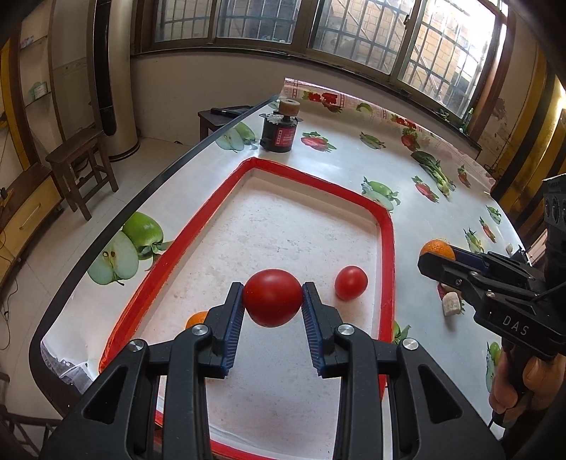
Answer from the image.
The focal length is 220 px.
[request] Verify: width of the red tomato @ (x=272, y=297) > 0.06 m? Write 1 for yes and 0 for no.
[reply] 0
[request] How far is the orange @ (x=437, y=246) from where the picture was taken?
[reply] Approx. 0.138 m
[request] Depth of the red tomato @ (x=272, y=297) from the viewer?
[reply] Approx. 0.103 m
